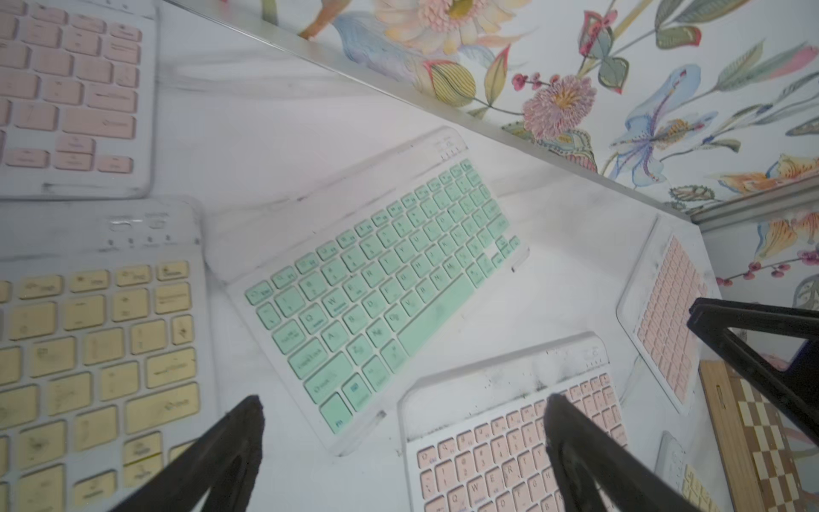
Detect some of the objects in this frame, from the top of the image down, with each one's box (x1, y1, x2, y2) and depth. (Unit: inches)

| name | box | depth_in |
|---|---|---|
| green keyboard | [244, 160, 521, 435] | 7.8 |
| pink keyboard | [407, 365, 627, 512] | 8.7 |
| yellow keyboard | [682, 465, 720, 512] | 12.5 |

